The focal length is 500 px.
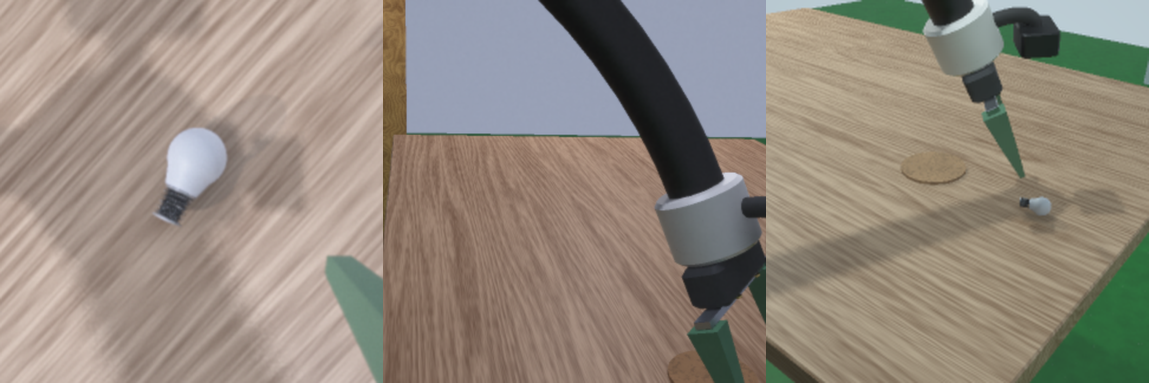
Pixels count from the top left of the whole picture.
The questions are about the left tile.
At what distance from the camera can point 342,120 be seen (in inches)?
7.46

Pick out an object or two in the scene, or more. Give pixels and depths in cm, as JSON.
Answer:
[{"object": "bulb", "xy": [190, 171], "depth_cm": 17.1}]

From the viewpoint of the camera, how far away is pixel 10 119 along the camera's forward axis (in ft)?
0.646

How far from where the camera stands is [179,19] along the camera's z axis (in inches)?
7.76

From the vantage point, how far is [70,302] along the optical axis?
188 millimetres
